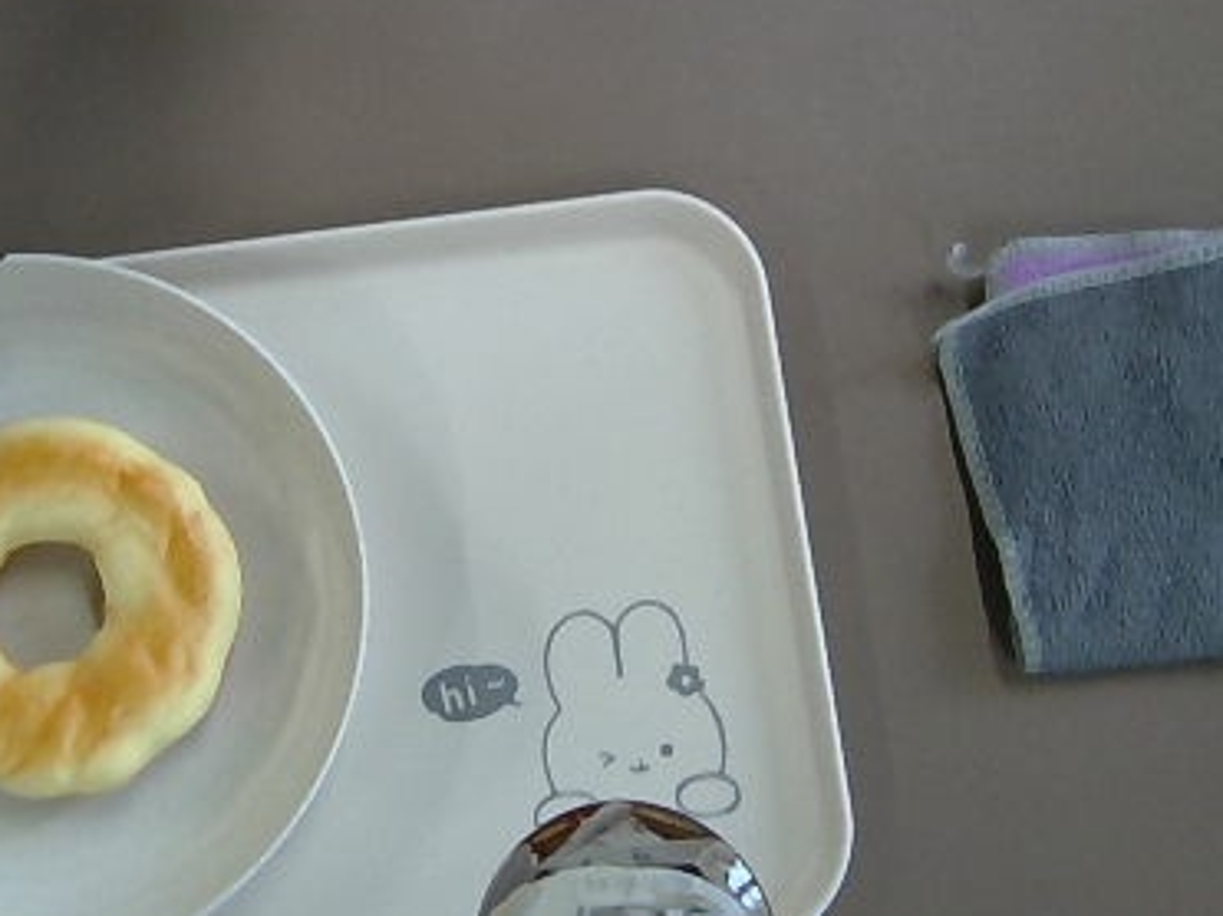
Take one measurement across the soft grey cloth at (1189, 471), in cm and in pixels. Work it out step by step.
Actual size ≈ 12.7 cm
Endpoints: (1171, 231), (1203, 658)
Apparent size = √((1203 - 1171)² + (658 - 231)²) = 428 px
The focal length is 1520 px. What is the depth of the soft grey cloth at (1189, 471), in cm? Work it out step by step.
Distance = focal length · actual size / apparent size = 1520 · 12.7 / 428 = 45.1 cm
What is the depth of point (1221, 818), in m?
0.443
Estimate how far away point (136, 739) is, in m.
0.420
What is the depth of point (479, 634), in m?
0.453
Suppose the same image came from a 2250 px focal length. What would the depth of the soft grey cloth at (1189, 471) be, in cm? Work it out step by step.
Distance = focal length · actual size / apparent size = 2250 · 12.7 / 428 = 66.8 cm
